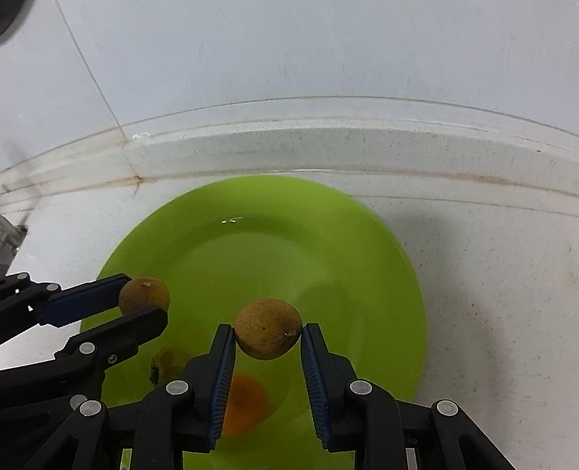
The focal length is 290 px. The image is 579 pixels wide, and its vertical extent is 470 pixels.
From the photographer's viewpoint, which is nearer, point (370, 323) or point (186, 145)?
point (370, 323)

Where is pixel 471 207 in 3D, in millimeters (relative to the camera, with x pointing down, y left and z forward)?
(-24, -144, 199)

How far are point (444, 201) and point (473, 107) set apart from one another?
0.080 metres

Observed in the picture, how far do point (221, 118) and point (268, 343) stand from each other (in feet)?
0.609

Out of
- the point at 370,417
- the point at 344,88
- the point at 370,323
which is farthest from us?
the point at 344,88

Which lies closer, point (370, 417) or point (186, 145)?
point (370, 417)

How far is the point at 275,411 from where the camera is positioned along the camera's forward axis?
12.9 cm

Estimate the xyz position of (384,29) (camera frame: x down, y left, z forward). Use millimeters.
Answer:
(-134, -64, 150)

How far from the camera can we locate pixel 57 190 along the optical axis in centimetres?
29.3

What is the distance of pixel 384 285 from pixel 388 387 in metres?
0.056

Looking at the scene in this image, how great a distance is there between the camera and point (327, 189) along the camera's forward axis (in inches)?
7.72

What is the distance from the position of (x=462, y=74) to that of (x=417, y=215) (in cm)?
11.4

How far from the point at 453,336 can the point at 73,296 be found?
0.685ft

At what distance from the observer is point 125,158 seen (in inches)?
9.78

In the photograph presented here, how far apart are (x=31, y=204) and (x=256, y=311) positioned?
0.413 m

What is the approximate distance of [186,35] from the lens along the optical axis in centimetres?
16.5

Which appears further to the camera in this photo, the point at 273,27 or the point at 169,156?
the point at 169,156

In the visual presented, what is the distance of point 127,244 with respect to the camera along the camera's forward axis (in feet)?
0.634

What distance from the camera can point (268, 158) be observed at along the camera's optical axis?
9.33 inches

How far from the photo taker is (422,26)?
0.463 ft

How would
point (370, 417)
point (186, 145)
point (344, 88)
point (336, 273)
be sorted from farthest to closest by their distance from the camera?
point (186, 145) > point (344, 88) > point (336, 273) > point (370, 417)

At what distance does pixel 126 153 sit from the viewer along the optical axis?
0.244m

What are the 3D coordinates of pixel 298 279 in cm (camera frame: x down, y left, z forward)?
(2.7, -0.5, 17.6)
